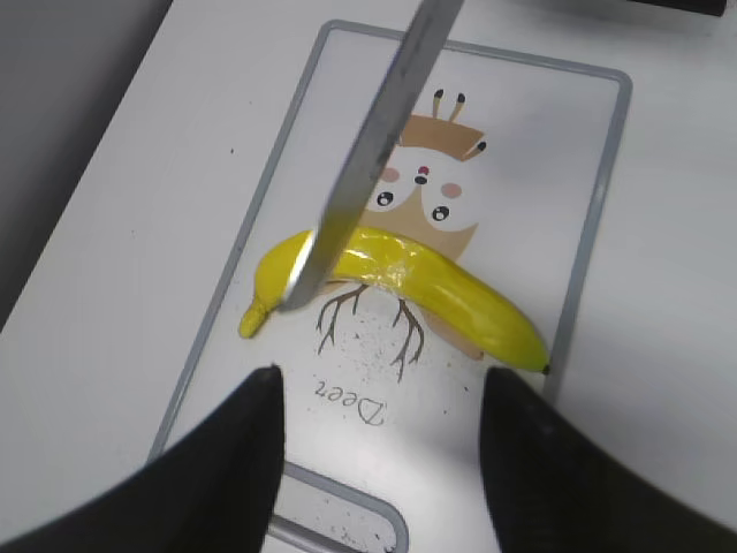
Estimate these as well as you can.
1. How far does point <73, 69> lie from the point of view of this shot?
0.428 meters
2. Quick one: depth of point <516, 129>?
0.373 meters
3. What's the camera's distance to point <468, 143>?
0.374 meters
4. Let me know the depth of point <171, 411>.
0.362 meters
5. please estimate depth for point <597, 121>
0.367 meters
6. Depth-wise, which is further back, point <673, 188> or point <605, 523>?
Point <673, 188>
